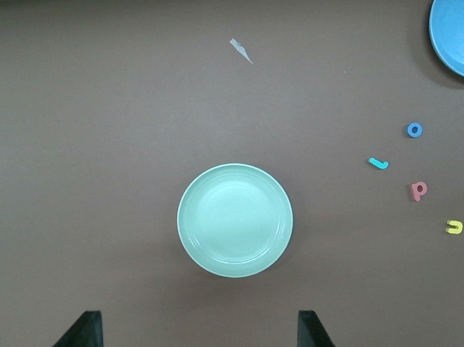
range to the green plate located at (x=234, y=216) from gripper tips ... 16.8 in
